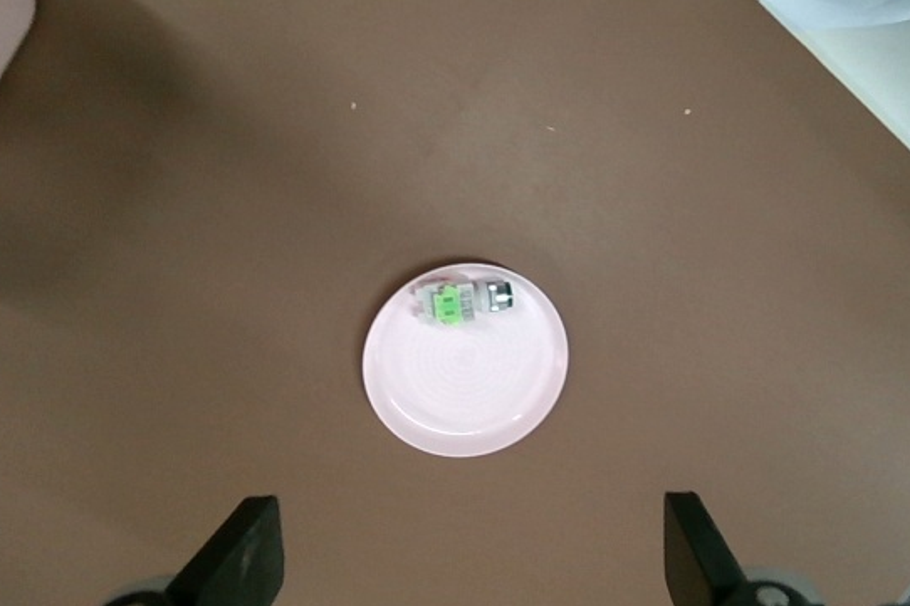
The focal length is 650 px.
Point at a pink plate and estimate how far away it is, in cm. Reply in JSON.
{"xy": [457, 391], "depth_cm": 60.4}
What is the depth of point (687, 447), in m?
0.67
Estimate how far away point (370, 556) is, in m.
0.63
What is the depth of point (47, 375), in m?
0.53
